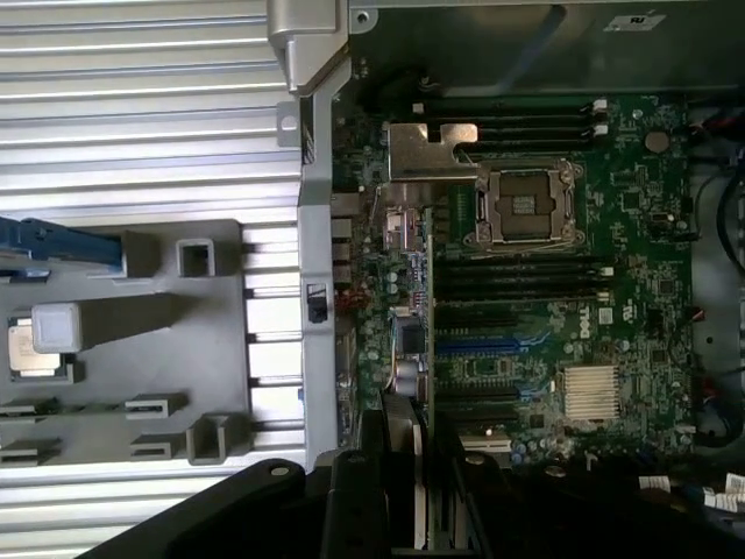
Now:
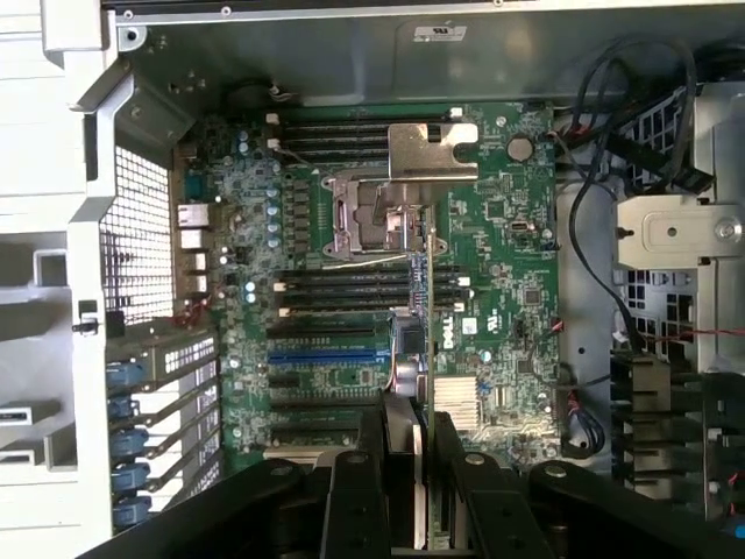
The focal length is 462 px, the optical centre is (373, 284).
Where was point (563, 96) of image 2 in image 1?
[701, 89]
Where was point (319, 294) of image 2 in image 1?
[459, 284]
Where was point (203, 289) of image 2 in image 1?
[348, 279]
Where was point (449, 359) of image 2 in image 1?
[586, 348]
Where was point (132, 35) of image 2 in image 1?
[361, 18]
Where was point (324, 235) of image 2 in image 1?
[463, 226]
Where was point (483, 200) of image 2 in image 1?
[619, 192]
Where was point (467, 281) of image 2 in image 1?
[611, 271]
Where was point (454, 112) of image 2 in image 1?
[598, 104]
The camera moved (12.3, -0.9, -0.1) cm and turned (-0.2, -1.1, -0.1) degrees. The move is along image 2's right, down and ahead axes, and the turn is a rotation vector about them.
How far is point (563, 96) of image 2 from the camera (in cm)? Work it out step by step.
In image 1: (701, 89)
Lens distortion: small
Without the rotation = (701, 89) rotated by (0.2, 1.1, 0.1) degrees = (715, 85)
Shift in x = 715 - 563 = 152 px
Pixels from centre = 715 - 373 = 342 px
Depth = (focal length × move right - pixels from centre × move ahead) / shift = (462 × 12.3 - 342 × (-0.1)) / 152 = (5682.6 - (-34.2)) / 152 = 5716.8 / 152 = 37.6 cm
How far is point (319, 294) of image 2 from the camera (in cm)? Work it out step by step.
In image 1: (459, 284)
Lens distortion: small
Without the rotation = (459, 284) rotated by (0.2, 1.1, 0.1) degrees = (468, 283)
Shift in x = 468 - 319 = 149 px
Pixels from centre = 468 - 373 = 95 px
Depth = (focal length × move right - pixels from centre × move ahead) / shift = (462 × 12.3 - 95 × (-0.1)) / 149 = (5682.6 - (-9.5)) / 149 = 5692.1 / 149 = 38.2 cm
